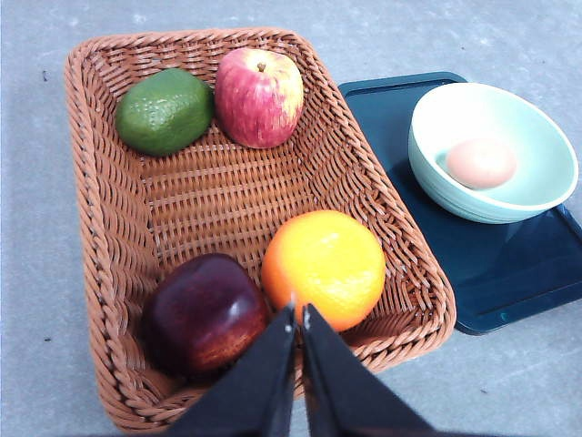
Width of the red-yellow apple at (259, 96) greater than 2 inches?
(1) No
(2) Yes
(2)
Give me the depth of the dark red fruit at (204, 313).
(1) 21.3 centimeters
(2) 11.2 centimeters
(1)
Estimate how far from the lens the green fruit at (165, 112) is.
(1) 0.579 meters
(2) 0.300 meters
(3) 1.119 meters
(2)
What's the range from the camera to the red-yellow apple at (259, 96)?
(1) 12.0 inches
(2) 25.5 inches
(1)
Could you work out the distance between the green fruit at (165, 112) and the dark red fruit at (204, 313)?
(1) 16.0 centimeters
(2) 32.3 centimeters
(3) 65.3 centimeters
(1)
